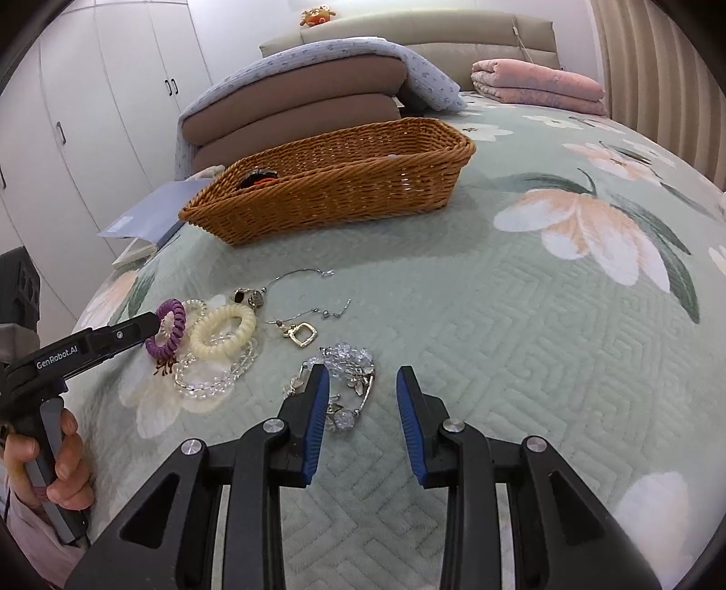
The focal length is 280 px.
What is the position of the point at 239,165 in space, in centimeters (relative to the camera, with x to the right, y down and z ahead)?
(-17.4, -19.4, 33.5)

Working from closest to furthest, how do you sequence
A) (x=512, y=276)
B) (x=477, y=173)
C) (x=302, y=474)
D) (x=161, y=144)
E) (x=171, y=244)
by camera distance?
(x=302, y=474)
(x=512, y=276)
(x=477, y=173)
(x=171, y=244)
(x=161, y=144)

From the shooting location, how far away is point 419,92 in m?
0.58

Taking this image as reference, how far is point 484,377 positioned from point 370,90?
0.72 m

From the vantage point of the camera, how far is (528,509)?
48mm

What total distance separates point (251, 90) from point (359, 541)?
83.0 cm

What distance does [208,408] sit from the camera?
0.14m

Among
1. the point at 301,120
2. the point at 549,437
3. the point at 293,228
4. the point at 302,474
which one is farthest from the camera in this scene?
the point at 301,120

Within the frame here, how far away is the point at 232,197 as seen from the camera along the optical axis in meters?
0.21

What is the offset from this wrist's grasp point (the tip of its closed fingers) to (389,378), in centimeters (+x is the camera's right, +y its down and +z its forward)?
(1.3, 0.2, 0.6)

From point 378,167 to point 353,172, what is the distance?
0.02 m

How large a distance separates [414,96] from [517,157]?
0.47 metres

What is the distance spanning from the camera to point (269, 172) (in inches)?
10.81

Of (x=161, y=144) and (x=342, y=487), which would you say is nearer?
(x=342, y=487)

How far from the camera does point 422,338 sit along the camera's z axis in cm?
14.8

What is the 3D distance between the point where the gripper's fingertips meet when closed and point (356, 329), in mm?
39

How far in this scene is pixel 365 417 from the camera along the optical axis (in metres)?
0.12

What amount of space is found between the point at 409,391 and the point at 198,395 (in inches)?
5.34

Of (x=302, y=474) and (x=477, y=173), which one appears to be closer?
(x=302, y=474)

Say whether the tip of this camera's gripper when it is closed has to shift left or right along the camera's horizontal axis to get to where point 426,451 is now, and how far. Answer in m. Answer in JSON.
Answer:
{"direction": "right", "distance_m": 0.018}

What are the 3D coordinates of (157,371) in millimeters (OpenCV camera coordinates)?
(-162, 55, 172)

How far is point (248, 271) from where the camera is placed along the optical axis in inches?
9.23

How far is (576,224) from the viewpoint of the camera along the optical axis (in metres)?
0.19

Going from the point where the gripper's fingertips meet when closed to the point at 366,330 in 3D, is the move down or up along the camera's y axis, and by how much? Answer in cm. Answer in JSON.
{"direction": "up", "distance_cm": 2.0}

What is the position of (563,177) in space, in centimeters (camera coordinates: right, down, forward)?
(25.3, -15.6, 25.6)

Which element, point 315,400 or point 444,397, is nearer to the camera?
point 315,400

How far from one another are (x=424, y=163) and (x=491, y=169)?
17.2cm
